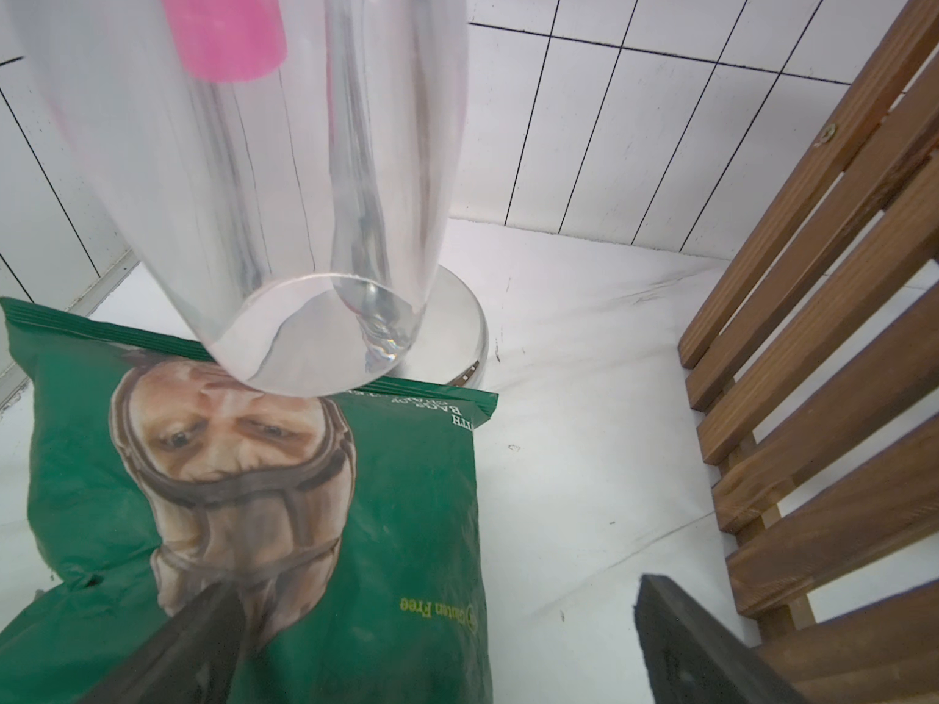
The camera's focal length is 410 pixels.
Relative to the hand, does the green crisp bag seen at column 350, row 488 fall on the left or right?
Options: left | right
left
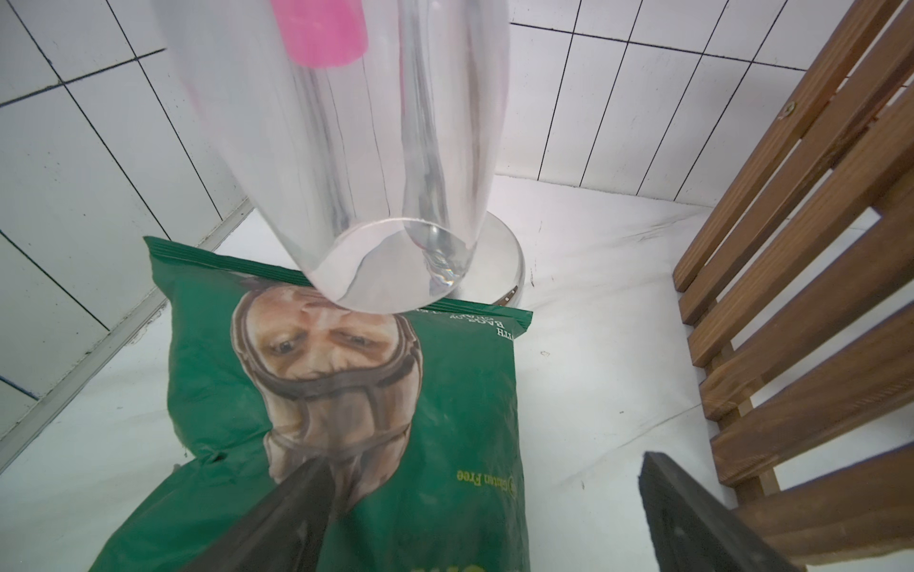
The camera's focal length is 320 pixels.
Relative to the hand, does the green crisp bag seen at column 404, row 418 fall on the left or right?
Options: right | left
left
